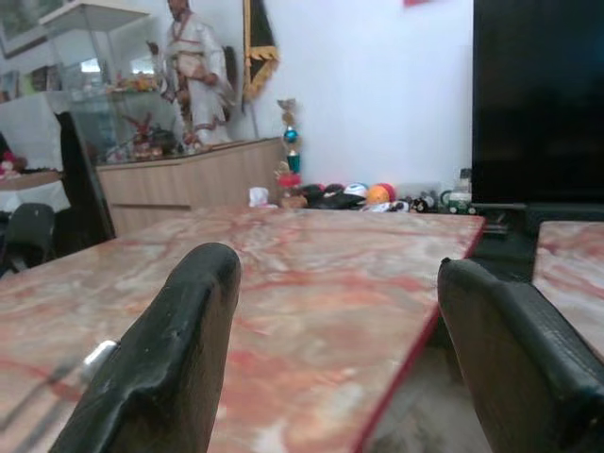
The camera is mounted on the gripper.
Give the depth of the spot at (150, 315) relative to the camera. -> Estimated at 0.068 m.
Nearer to camera: the spot at (75, 262), or the spot at (6, 296)? -> The spot at (6, 296) sits closer.
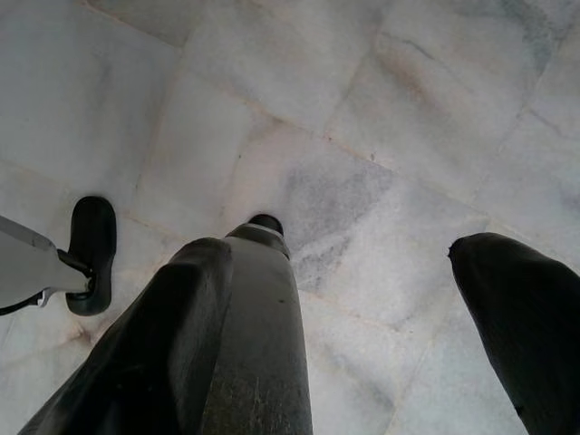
Give the depth of the spot at (380, 138) relative to the camera. -> Estimated at 0.611 m.
